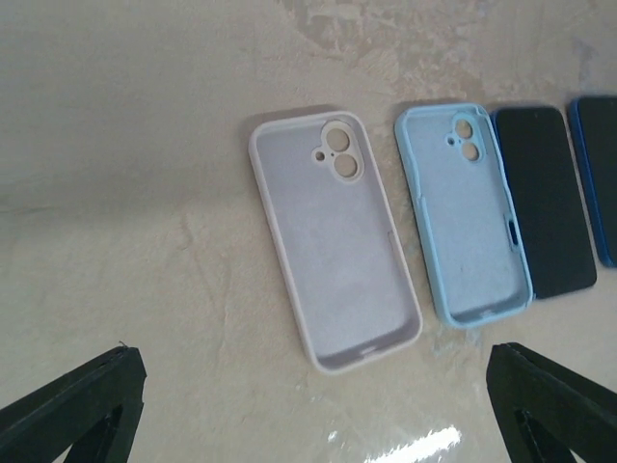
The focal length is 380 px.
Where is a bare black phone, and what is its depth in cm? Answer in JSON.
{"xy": [545, 198], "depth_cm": 28.3}
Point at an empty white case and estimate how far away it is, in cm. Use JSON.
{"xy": [333, 236], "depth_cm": 23.4}
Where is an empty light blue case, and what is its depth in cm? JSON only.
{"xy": [463, 213], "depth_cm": 26.3}
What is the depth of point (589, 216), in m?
0.307
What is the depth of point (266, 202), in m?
0.220
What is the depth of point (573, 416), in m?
0.064
